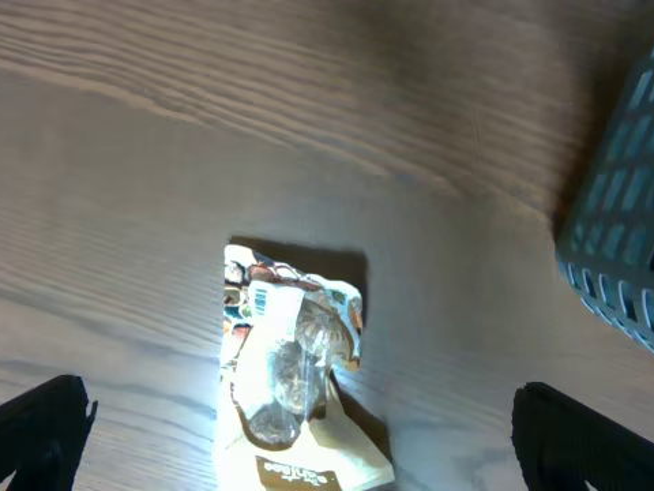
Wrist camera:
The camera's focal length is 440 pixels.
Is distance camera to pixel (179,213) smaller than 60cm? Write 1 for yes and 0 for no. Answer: 1
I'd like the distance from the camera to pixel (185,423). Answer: Estimated at 38.5cm.
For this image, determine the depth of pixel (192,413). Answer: It's 38.4cm away.
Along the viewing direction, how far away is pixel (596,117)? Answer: It's roughly 35.7cm from the lens.
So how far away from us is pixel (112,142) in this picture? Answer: Approximately 35.9cm.
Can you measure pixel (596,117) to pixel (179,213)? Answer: They're about 34.3cm apart.
